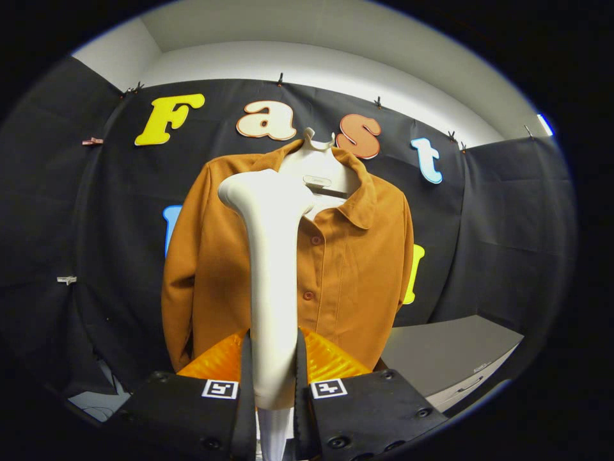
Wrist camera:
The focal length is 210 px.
Input: Is the white steamer at (271, 268) in front of the plain rust-orange jacket at (354, 268), as seen from the camera? Answer yes or no.
Output: yes
Input: What is the depth value of the spot at (431, 239)?
Output: 34.4 inches
Input: How far away does the spot at (237, 354) sit from the point where this was shot?
Output: 3.5 inches
Input: Tell me the distance from the camera to the spot at (117, 220).
Output: 21.4 inches
Input: Tell me how far it is between the plain rust-orange jacket at (354, 268) and the spot at (117, 220).
Output: 32.1 inches
Input: Estimate how far from the lens the spot at (391, 200) is.
Output: 14.9 inches
Input: What's the camera's distance to the spot at (144, 110)?
Output: 22.2 inches
Input: Need depth of the spot at (294, 131) from the camera.
Output: 28.8 inches
